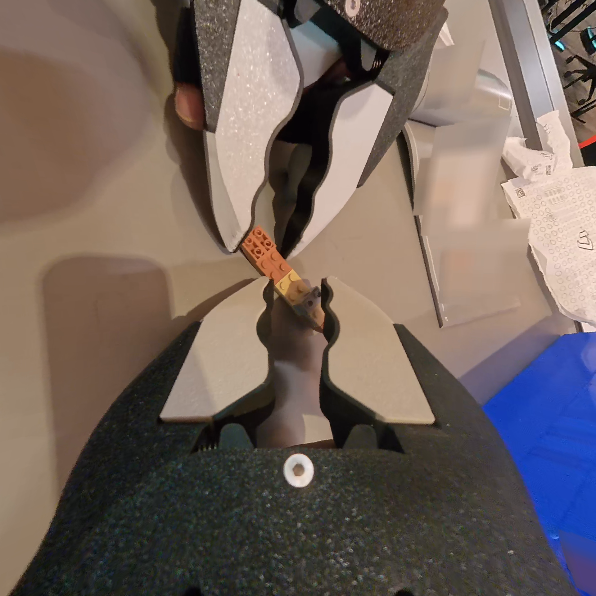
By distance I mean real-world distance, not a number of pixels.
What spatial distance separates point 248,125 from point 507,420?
0.24 meters

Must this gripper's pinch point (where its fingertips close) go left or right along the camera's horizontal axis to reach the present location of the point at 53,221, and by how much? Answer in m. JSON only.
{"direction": "left", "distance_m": 0.110}

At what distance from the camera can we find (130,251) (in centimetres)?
12.4

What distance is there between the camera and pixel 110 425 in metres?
0.06

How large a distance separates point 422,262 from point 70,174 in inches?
9.27

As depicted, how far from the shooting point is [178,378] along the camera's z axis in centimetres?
7.2

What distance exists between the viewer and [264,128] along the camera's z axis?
101 mm

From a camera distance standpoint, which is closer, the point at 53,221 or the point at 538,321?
the point at 53,221

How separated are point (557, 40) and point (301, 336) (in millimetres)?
5502

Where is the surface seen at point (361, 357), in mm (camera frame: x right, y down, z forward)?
(20, 19, 80)

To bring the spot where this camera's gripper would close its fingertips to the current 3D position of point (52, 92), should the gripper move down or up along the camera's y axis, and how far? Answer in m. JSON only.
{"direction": "up", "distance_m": 0.090}

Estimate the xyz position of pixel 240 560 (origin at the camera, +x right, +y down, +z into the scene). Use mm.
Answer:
(-9, 41, 39)

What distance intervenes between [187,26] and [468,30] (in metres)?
0.42

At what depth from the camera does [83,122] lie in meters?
0.12

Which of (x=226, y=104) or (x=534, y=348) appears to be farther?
(x=534, y=348)

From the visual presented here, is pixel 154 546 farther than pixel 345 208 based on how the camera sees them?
No

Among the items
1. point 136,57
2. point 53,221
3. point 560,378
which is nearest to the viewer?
point 53,221

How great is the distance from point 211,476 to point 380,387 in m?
0.05

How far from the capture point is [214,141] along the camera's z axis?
0.10 meters

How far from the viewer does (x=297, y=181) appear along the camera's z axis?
0.16 m

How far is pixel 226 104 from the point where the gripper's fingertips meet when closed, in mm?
85

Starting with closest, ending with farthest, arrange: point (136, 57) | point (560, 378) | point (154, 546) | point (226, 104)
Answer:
1. point (154, 546)
2. point (226, 104)
3. point (136, 57)
4. point (560, 378)

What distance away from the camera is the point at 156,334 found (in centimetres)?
12.3

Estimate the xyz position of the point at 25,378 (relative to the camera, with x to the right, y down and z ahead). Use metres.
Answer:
(-0.110, 0.032, 0.101)

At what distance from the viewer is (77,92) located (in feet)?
0.41

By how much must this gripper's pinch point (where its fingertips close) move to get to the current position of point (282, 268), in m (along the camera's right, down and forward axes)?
(-0.009, -0.008, 0.002)

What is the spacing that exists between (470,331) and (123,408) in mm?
254
